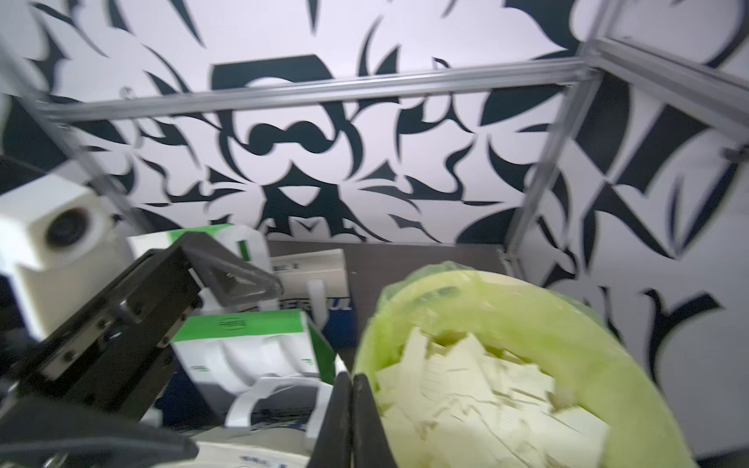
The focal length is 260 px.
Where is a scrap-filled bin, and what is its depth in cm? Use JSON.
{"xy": [451, 303], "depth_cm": 30.4}
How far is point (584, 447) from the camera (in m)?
0.265
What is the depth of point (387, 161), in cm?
63.2
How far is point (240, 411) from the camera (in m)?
0.299
